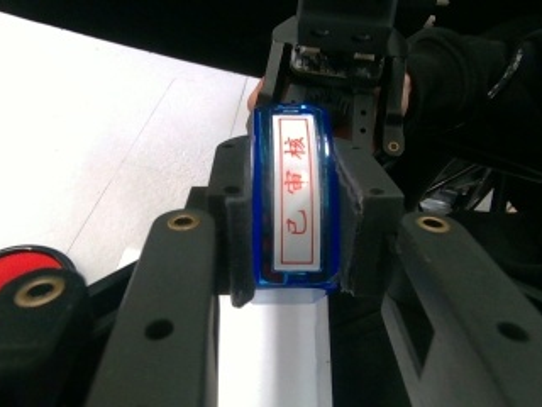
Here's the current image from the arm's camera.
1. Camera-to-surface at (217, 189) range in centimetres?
8.9
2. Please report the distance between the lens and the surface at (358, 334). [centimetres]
27.7
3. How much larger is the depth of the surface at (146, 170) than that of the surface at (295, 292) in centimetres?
24.2
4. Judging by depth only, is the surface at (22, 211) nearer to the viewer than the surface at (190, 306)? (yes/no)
No
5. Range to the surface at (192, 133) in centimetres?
40.6
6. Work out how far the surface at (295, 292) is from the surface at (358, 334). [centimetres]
19.7
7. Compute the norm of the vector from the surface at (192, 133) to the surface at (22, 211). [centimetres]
18.5
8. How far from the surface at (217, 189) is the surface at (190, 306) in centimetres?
3.7
